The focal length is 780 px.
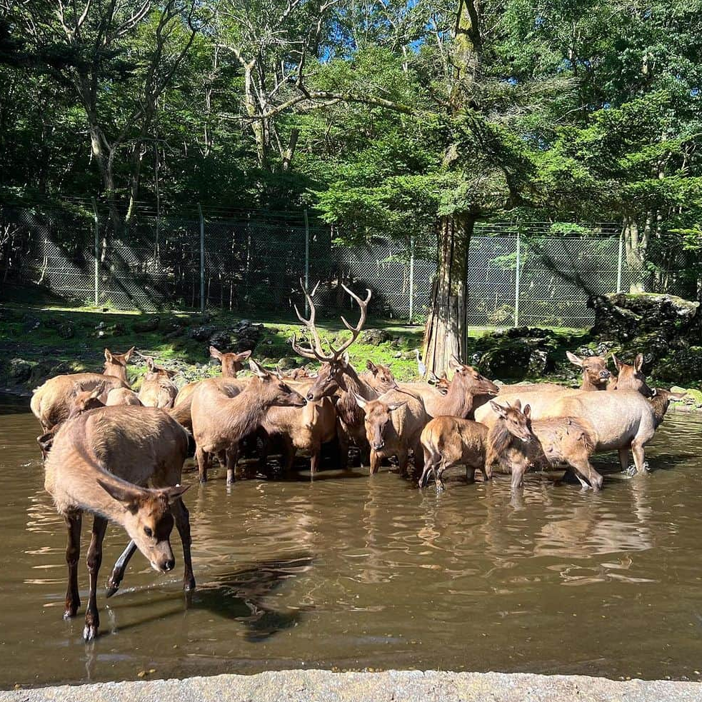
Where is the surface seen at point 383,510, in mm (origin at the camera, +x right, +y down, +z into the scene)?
(320, 1553, 7567)

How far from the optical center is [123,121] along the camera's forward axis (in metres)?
28.8

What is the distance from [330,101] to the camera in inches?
603

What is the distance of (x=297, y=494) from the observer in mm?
8209

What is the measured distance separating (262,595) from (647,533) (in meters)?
3.58

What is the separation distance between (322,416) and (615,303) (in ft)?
40.1

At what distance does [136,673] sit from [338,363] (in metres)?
6.22

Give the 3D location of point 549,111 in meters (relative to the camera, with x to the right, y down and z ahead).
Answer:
(3.59, -4.34, 14.05)

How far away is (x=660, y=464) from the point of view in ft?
32.3

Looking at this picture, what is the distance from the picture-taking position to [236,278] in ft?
74.8

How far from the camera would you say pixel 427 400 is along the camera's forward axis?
1032 centimetres

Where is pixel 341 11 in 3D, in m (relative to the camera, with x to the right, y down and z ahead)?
(-0.46, -15.62, 35.60)

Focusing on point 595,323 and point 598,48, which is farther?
point 598,48

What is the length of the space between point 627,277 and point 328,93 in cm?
1221

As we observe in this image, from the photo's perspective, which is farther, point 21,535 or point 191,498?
point 191,498

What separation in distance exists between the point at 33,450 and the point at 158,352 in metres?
7.39

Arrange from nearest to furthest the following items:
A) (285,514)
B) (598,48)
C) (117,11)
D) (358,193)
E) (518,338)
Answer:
(285,514), (358,193), (518,338), (598,48), (117,11)

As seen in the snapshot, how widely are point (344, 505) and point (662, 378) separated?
421 inches

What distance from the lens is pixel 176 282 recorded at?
74.4ft

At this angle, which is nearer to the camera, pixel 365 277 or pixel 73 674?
pixel 73 674

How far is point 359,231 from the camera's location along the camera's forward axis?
596 inches

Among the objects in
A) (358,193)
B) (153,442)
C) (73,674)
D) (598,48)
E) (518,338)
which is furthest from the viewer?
(598,48)

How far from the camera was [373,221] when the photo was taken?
14.6 meters
